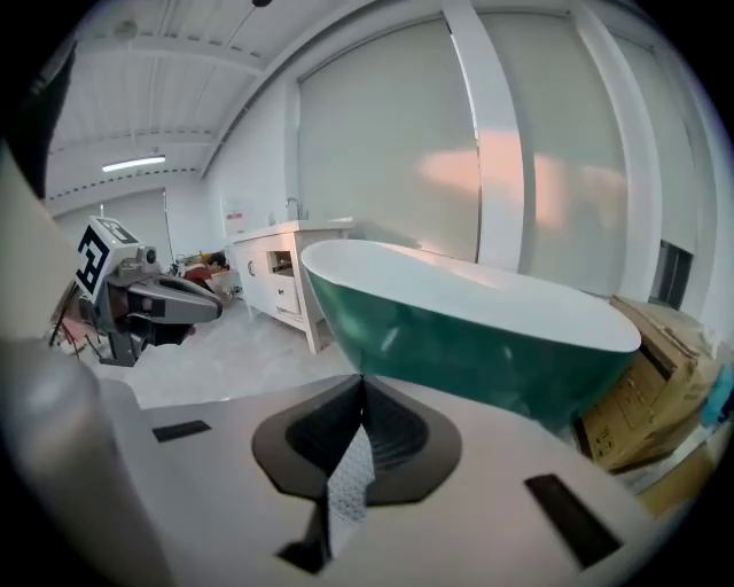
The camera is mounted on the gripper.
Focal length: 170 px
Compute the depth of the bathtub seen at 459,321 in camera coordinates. roughly 310 millimetres
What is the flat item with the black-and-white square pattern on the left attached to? It is attached to a grey and black gripper-like device.
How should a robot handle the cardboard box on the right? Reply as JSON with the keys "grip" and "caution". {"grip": "hold it firmly but gently on opposite sides", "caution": "avoid squeezing hard enough to crush the cardboard"}
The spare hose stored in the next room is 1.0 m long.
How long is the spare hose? The spare hose is 1.0 m long.
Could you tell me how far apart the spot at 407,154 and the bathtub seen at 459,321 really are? roughly 1164 millimetres
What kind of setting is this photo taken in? It is an indoor room with white walls, large covered windows and a pale floor.
